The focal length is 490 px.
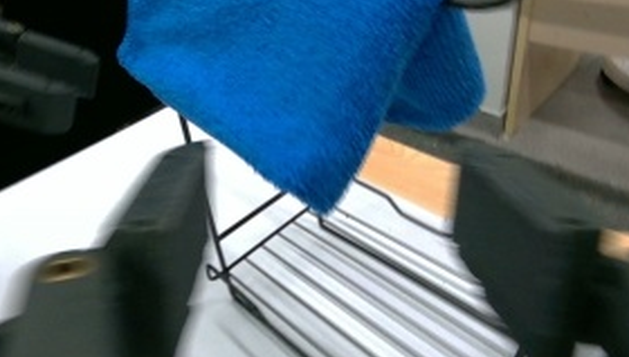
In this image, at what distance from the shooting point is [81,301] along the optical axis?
6.0 cm

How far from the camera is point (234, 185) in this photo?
514 millimetres

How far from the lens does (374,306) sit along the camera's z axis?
0.38 meters

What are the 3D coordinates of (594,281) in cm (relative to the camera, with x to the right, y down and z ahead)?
(3.9, 1.4, 7.2)

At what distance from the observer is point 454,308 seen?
37.3cm

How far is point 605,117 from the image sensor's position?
157.7cm

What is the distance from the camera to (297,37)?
0.508ft

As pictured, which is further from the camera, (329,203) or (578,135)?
(578,135)

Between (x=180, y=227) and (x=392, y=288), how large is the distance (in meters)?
0.34

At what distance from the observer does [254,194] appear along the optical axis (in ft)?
1.64

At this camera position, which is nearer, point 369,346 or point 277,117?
point 277,117

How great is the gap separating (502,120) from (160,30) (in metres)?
1.49

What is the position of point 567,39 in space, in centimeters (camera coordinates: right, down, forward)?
(66.9, -37.2, 130.3)

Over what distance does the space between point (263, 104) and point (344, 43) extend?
0.113ft

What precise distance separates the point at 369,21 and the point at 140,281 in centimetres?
10.3

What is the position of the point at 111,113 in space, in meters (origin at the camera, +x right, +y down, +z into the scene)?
(-0.662, -0.213, 1.543)

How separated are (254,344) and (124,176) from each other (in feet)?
0.91

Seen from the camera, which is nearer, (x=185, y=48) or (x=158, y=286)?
(x=158, y=286)

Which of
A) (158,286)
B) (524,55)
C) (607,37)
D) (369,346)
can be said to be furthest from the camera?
(524,55)

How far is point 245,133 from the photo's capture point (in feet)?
0.54

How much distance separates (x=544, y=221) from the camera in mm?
71

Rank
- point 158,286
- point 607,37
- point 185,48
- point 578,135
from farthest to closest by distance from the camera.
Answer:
point 578,135, point 607,37, point 185,48, point 158,286

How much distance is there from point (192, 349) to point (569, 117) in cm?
156.8
